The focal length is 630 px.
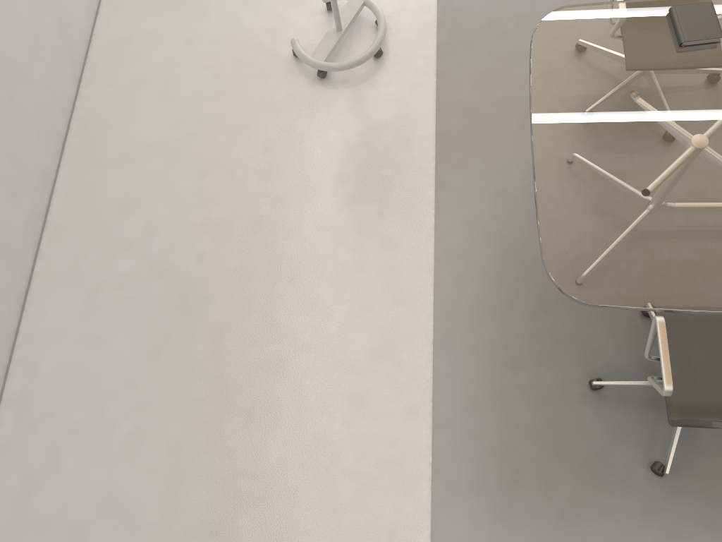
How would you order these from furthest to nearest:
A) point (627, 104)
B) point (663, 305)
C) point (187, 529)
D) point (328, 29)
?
1. point (328, 29)
2. point (187, 529)
3. point (627, 104)
4. point (663, 305)

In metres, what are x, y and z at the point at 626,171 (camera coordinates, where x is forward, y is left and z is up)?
(2.32, -0.99, 0.37)

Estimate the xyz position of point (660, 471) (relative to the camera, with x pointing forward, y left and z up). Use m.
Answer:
(2.57, -1.23, -0.82)

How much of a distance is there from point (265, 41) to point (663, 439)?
2.93 m

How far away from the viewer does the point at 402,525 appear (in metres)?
2.65

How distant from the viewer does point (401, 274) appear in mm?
3053

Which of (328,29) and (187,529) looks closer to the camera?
(187,529)

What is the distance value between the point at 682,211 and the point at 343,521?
1.84m

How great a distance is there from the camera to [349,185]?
3.26 metres

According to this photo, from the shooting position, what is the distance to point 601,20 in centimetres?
257

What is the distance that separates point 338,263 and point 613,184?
1.34 meters

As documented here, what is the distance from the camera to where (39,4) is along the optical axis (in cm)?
333

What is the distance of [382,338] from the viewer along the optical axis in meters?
2.95

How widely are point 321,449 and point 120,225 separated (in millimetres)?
1606

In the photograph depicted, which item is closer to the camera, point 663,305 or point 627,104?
point 663,305

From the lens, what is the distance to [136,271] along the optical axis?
322cm

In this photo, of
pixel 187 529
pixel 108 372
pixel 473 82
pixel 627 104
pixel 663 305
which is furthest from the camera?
pixel 473 82

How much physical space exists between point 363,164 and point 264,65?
894 millimetres

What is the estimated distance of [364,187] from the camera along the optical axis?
128 inches

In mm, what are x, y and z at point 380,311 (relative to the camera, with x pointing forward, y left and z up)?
(2998, -93, -194)

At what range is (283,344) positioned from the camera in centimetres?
299

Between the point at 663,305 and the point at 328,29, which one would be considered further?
the point at 328,29

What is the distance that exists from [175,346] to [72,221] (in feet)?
3.14
